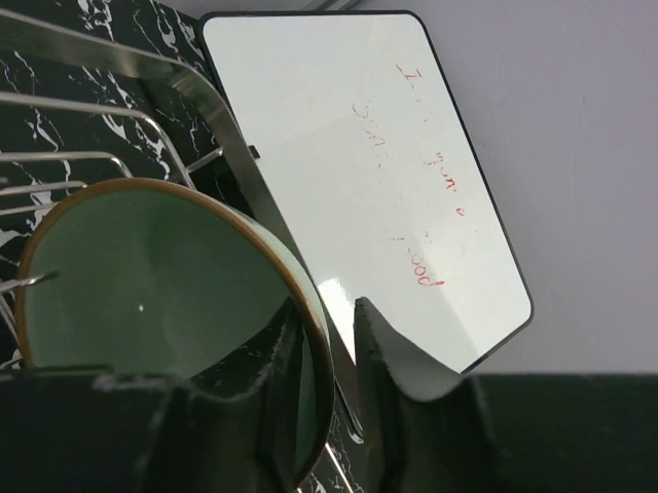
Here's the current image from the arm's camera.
does the surface at (472, 438) sit closer to the lens than the surface at (195, 259) does
Answer yes or no.
=> Yes.
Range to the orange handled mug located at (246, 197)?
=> No orange handled mug visible.
Does the gap between the lens and the surface at (145, 274) exceed 340 mm? Answer yes or no.
=> No.
Find out if the pale green bowl located at (154, 278) is farther than 320 mm from the camera
Answer yes or no.
=> No.
